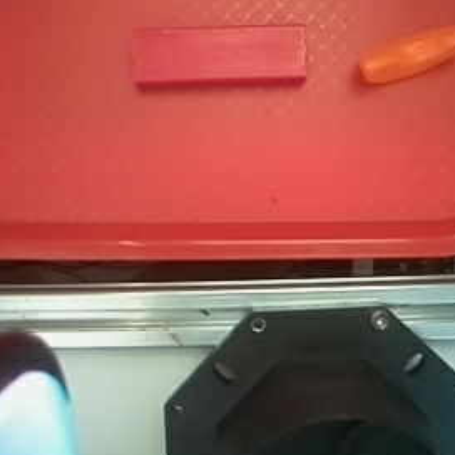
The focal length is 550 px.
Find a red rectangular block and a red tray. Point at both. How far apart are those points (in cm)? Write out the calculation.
Red rectangular block: at (241, 54), depth ≈ 28.7 cm
Red tray: at (2, 134), depth ≈ 29.4 cm
Gap across the image ≈ 13.6 cm
Depth gap = 29.4 − 28.7 = 0.7 cm
Total distance = √(gap across the image² + depth gap²) = √(13.6² + 0.7²) = 13.6 cm
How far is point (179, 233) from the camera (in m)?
0.290
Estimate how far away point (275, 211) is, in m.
0.298
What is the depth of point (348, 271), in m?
0.297
